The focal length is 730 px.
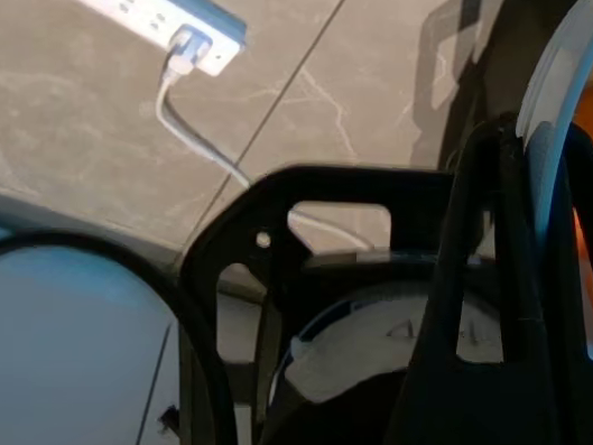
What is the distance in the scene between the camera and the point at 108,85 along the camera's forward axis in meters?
0.816

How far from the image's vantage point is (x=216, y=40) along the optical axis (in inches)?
27.79

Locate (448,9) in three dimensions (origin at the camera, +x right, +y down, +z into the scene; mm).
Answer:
(144, -204, 673)

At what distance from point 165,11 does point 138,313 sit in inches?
17.43

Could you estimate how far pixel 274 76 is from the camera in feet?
2.540

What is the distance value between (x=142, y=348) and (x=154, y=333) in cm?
2.5

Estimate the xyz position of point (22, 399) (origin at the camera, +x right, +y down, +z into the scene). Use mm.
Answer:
(-290, 192, 891)

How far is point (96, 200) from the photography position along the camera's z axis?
3.205ft

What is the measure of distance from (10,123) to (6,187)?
0.121m

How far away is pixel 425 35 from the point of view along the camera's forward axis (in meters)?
0.702

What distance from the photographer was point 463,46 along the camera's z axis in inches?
27.82

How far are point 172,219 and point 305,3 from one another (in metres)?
0.395

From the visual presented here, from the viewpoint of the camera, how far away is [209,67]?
72.3 cm

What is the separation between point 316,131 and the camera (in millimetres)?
829

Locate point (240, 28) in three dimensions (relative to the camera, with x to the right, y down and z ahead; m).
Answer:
(-0.052, -0.187, 0.717)

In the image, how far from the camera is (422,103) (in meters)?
0.775

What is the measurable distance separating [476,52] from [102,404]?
0.589 meters
